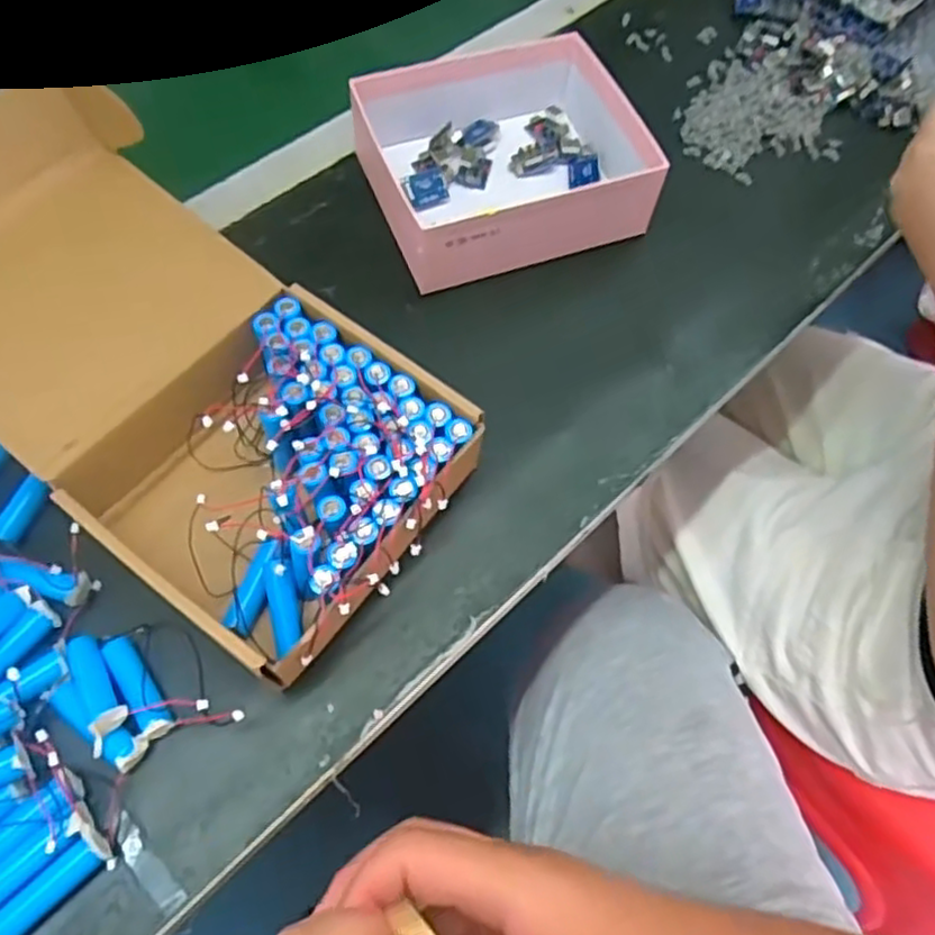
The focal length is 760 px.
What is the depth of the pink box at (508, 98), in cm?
50.6
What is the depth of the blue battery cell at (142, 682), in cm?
36.4
